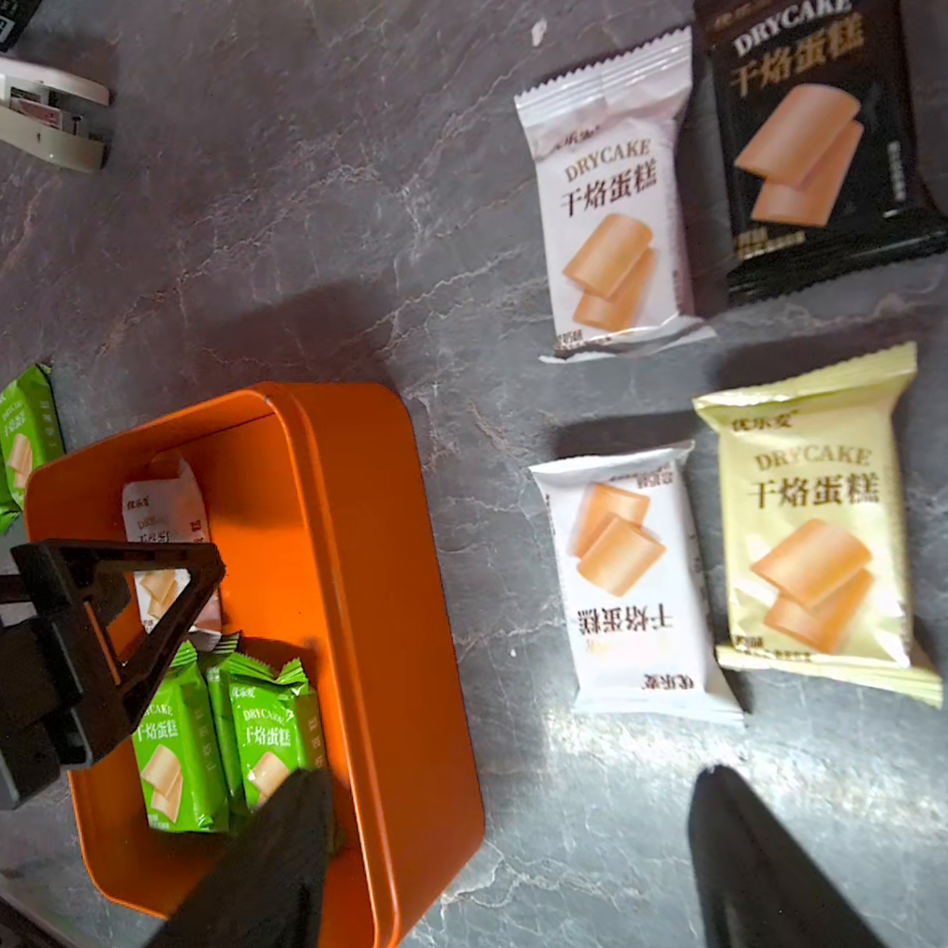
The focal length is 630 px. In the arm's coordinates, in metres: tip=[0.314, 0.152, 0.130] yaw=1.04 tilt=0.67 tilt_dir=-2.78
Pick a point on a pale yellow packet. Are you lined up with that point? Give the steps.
Pale yellow packet: pixel (809, 459)
Going straight down, the gripper lands at: (696, 616)
Offset right in the image ≈ 0.029 m
Offset up in the image ≈ 0.046 m
Image right, in the arm's axes = (cos(yaw), sin(yaw)) = (cos(1.04), sin(1.04)) = (0.506, 0.862)
Image up, in the arm's axes = (-sin(yaw), cos(yaw)) = (-0.862, 0.506)
Move = offset right × image right + offset up × image up = 0.029 × (0.506, 0.862) + 0.046 × (-0.862, 0.506) = (-0.025, 0.048) m
Target = tip + move = (0.314, 0.152) + (-0.025, 0.048) = (0.289, 0.200) m
Distance to move = √((-0.025)² + 0.048²) = 0.054 m
Lined up (within 0.02 m)? 0.054 ≥ 0.02, so no
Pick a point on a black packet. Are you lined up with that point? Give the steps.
Black packet: pixel (796, 15)
Going straight down, the gripper lands at: (696, 616)
Offset right in the image ≈ 0.023 m
Offset up in the image ≈ 0.151 m
Image right, in the arm's axes = (cos(yaw), sin(yaw)) = (cos(1.04), sin(1.04)) = (0.506, 0.862)
Image up, in the arm's axes = (-sin(yaw), cos(yaw)) = (-0.862, 0.506)
Move = offset right × image right + offset up × image up = 0.023 × (0.506, 0.862) + 0.151 × (-0.862, 0.506) = (-0.119, 0.096) m
Target = tip + move = (0.314, 0.152) + (-0.119, 0.096) = (0.195, 0.248) m
Distance to move = √((-0.119)² + 0.096²) = 0.153 m
Lined up (within 0.02 m)? 0.153 ≥ 0.02, so no
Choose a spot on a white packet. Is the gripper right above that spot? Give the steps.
White packet: pixel (616, 503)
Going straight down, the gripper lands at: (696, 616)
Offset right in the image ≈ -0.026 m
Offset up in the image ≈ 0.030 m
Image right, in the arm's axes = (cos(yaw), sin(yaw)) = (cos(1.04), sin(1.04)) = (0.506, 0.862)
Image up, in the arm's axes = (-sin(yaw), cos(yaw)) = (-0.862, 0.506)
Move = offset right × image right + offset up × image up = -0.026 × (0.506, 0.862) + 0.030 × (-0.862, 0.506) = (-0.039, -0.007) m
Target = tip + move = (0.314, 0.152) + (-0.039, -0.007) = (0.275, 0.145) m
Distance to move = √((-0.039)² + (-0.007)²) = 0.040 m
Lined up (within 0.02 m)? 0.040 ≥ 0.02, so no
